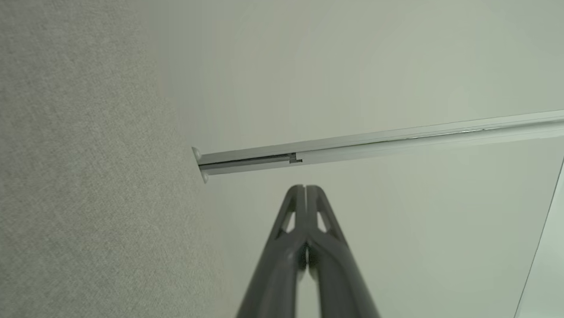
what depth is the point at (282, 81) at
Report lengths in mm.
around 701mm
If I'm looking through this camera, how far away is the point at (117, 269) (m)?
around 0.222m
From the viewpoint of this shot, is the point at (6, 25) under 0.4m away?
yep
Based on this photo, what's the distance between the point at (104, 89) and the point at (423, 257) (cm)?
around 98.9cm
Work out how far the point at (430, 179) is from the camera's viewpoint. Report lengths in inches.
around 31.4in
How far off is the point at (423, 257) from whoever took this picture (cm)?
around 92.0cm
